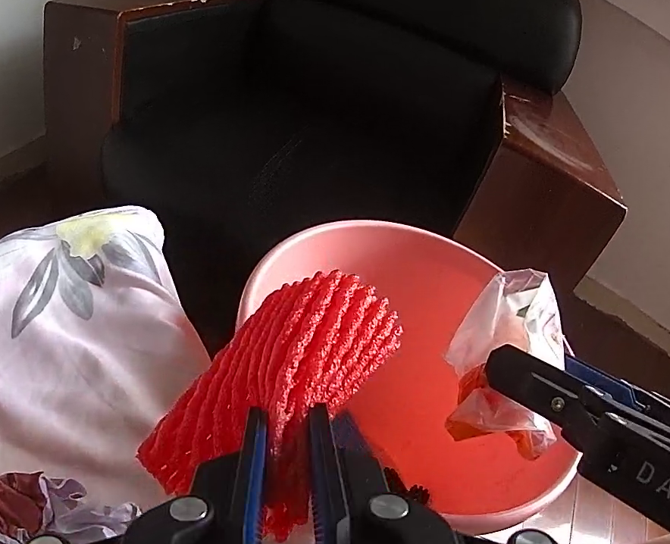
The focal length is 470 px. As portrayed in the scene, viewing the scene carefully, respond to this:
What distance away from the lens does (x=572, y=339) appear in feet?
3.92

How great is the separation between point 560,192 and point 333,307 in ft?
1.45

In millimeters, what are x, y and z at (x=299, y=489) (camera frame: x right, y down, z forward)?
(-8, 56, 110)

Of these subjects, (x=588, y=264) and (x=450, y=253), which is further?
(x=588, y=264)

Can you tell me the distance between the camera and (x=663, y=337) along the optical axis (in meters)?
1.28

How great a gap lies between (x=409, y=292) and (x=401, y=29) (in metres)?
0.77

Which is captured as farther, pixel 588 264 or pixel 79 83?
pixel 79 83

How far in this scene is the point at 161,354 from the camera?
23.8 cm

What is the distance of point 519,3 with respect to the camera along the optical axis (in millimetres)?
828

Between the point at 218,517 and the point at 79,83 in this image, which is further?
the point at 79,83

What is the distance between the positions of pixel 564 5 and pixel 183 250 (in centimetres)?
93.3

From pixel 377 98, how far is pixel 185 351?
820 millimetres

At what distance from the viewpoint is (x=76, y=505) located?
0.478 feet

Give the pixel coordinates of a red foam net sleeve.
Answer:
(286, 373)

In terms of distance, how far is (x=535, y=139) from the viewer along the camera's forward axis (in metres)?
0.54

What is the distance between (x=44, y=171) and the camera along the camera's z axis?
1.07 metres

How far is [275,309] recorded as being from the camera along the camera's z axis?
0.508 ft

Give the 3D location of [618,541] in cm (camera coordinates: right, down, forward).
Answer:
(63.7, 56.3, 75.4)
